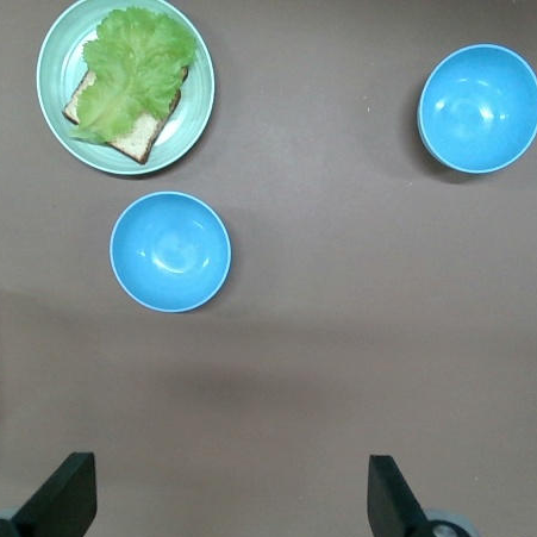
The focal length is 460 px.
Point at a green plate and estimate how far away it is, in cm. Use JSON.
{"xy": [62, 68], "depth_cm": 52.7}
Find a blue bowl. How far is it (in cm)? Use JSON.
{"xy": [480, 106], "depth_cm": 53.7}
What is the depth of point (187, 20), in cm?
51.0
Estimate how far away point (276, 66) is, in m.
0.539
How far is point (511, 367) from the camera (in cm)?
59.1
